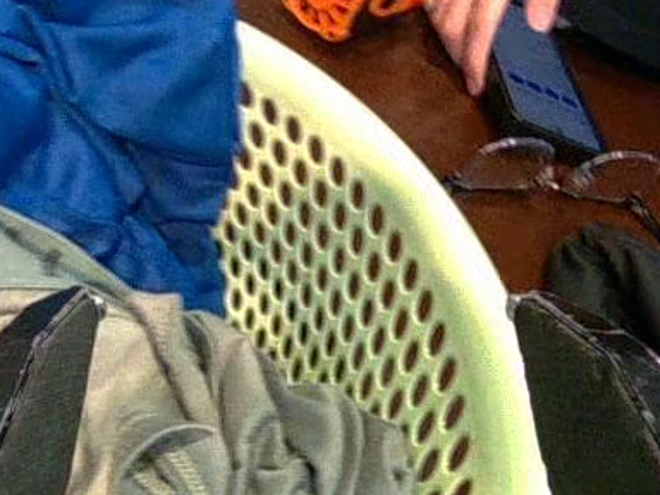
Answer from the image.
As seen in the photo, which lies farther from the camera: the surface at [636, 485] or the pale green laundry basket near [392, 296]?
pale green laundry basket near [392, 296]
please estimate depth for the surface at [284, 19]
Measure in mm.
463
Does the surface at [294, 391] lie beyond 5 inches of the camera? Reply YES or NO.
YES.
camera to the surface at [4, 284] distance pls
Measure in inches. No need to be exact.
8
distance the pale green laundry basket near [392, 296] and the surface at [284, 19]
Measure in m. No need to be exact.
0.29
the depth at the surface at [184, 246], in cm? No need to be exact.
27
